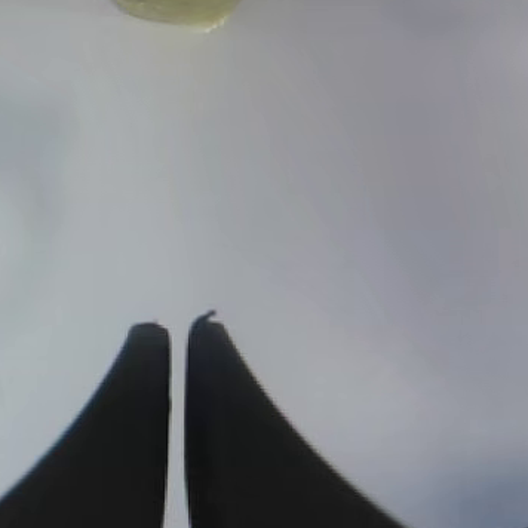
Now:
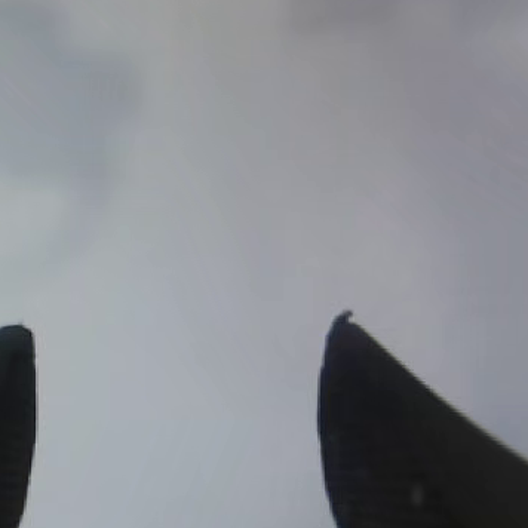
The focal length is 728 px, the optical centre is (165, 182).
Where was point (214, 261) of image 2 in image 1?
[193, 278]
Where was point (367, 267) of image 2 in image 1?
[316, 283]
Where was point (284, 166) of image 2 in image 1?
[247, 202]
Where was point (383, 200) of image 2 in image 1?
[327, 229]
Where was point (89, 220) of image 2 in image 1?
[92, 244]
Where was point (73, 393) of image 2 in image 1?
[77, 390]
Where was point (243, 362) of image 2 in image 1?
hidden
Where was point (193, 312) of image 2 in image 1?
[176, 320]
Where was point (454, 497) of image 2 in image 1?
on the gripper
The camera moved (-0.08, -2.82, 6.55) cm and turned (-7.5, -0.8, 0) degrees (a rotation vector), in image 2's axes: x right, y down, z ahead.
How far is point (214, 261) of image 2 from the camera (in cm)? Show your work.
In image 1: (193, 278)
Lens distortion: small
Corrected for the turn = (193, 278) rotated by (7.5, 0.8, 0) degrees = (203, 182)
Disparity in y = 182 − 261 = -79 px
Pixels from centre = 182 − 182 = 0 px
Depth = (focal length × move down − pixels from centre × move ahead) / disparity = (728 × (-2.82) − 0 × 6.55) / (-79) = (-2052.96 − 0) / (-79) = -2052.96 / (-79) = 26.0 cm
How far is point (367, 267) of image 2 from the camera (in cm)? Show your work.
In image 1: (316, 283)
Lens distortion: small
Corrected for the turn = (316, 283) rotated by (7.5, 0.8, 0) degrees = (325, 187)
Disparity in y = 187 − 267 = -80 px
Pixels from centre = 187 − 182 = 5 px
Depth = (focal length × move down − pixels from centre × move ahead) / disparity = (728 × (-2.82) − 5 × 6.55) / (-80) = (-2052.96 − 32.75) / (-80) = -2085.71 / (-80) = 26.1 cm
